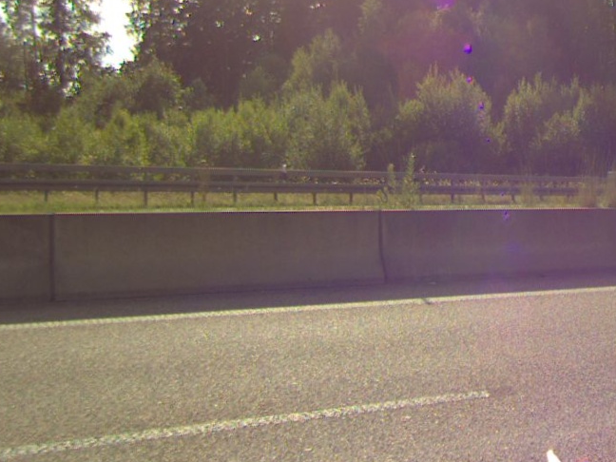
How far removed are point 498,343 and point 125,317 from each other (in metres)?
3.25

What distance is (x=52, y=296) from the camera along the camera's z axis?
9.68m

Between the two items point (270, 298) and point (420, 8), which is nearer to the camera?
point (270, 298)

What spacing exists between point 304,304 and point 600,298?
294 centimetres

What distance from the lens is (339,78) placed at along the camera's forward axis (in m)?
56.3

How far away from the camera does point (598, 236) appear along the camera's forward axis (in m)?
12.1

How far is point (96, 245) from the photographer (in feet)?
33.0

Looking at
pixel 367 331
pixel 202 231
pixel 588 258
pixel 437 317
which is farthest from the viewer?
pixel 588 258

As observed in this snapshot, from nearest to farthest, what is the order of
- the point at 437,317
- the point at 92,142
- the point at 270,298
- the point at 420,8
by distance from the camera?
the point at 437,317
the point at 270,298
the point at 92,142
the point at 420,8

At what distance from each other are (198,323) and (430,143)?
41649 millimetres

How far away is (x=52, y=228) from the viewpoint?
9941 millimetres

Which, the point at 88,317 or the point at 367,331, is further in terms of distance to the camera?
the point at 88,317

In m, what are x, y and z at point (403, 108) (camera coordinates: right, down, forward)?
(5.40, -6.59, 52.38)

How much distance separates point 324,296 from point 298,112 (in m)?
39.4

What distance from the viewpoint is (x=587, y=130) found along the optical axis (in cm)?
5137

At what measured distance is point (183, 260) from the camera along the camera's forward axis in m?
10.3

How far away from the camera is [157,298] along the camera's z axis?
31.2ft

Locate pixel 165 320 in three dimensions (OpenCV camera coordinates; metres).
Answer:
(-1.15, 0.72, 8.40)

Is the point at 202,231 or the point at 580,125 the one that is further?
the point at 580,125

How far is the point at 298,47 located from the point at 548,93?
24.3 metres

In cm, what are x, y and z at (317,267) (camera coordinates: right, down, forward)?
(13, 39, 1070)

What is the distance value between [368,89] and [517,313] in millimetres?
59283

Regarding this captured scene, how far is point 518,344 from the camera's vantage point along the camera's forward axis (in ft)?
23.8
